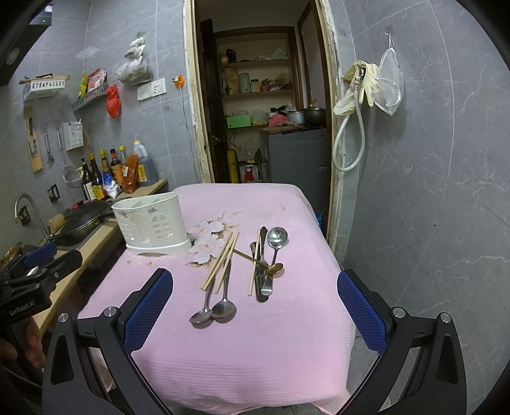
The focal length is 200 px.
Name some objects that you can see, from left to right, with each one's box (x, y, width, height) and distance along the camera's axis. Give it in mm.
1. glass sauce bottle: [89, 153, 18, 47], 796 mm
2. red plastic bag: [106, 84, 15, 35], 725 mm
3. glass sauce bottle: [110, 149, 13, 38], 897 mm
4. white plastic utensil holder: [113, 192, 79, 63], 388 mm
5. metal spoon: [189, 277, 26, 47], 257 mm
6. metal spoon: [212, 259, 25, 62], 270 mm
7. gold spoon: [233, 249, 50, 26], 333 mm
8. metal spoon: [250, 242, 18, 61], 298 mm
9. gray washing machine: [260, 128, 71, 86], 1326 mm
10. metal spoon: [261, 227, 27, 69], 399 mm
11. silver ladle: [267, 227, 21, 38], 398 mm
12. red plastic bag: [269, 114, 19, 13], 1827 mm
13. white rubber glove: [334, 60, 45, 55], 536 mm

